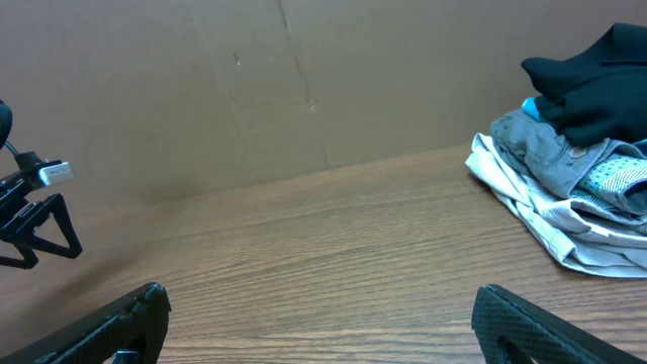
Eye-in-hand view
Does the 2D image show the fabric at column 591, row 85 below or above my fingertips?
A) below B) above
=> B)
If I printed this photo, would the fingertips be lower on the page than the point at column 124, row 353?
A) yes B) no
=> B)
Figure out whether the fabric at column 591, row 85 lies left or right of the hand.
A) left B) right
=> B)
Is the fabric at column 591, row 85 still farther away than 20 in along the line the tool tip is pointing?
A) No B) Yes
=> A)
